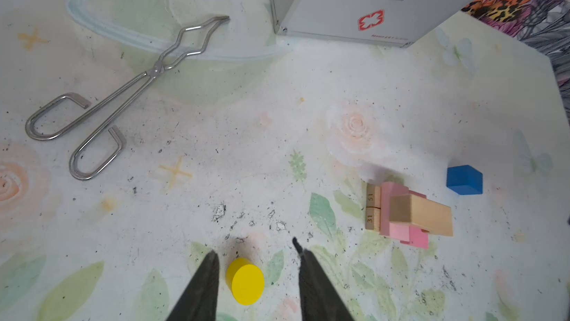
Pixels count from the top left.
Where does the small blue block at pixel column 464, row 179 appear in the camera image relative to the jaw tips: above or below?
Above.
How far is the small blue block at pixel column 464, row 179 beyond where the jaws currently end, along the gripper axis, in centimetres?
21 cm.
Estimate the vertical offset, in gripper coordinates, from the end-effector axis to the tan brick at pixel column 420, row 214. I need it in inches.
4 in down.
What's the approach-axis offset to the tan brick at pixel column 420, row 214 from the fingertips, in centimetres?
12 cm.
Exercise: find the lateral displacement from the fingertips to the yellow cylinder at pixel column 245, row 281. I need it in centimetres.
1 cm to the left.
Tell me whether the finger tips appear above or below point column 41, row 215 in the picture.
Below.
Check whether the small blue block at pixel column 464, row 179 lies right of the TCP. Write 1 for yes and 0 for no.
1
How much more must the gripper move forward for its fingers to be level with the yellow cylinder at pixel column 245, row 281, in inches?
3 in.
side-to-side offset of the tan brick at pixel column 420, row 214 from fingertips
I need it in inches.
7 in to the right.
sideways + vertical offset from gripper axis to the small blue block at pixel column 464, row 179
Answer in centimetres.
29 cm to the right, then 12 cm down.
